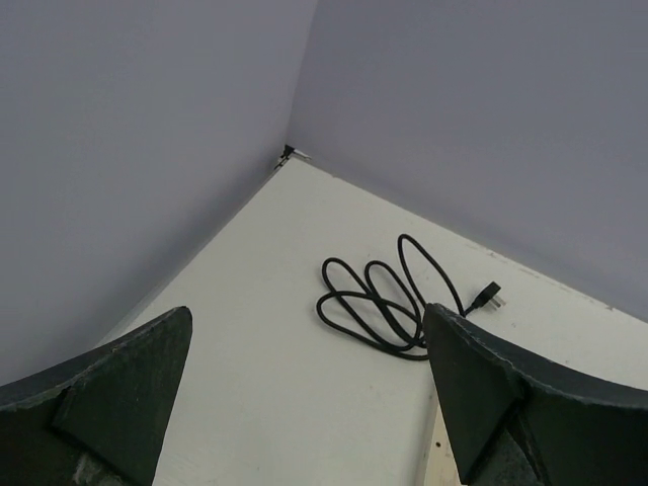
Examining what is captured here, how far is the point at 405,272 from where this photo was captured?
0.607 meters

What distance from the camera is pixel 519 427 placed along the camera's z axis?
0.079m

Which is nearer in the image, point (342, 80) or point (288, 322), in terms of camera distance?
point (288, 322)

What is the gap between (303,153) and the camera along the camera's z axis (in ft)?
2.623

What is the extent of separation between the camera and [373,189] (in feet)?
2.579

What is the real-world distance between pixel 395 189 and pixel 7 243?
615 millimetres

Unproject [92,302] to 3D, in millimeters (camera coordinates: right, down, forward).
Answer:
(-260, 61, 428)

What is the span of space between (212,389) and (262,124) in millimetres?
427

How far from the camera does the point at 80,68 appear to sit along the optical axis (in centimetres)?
28.5

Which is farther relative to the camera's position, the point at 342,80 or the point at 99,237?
the point at 342,80

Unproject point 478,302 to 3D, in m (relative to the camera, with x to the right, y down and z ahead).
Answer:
(0.227, 0.086, 0.605)

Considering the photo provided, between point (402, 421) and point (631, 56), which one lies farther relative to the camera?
point (631, 56)

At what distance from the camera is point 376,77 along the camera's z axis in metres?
0.659

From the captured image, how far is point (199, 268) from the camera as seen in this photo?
53.1cm

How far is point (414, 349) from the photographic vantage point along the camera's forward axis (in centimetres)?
53.2

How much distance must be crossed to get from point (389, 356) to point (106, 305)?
35.0 centimetres

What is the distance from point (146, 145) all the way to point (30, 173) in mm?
125

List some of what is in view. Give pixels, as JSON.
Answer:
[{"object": "cord", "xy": [370, 309]}]
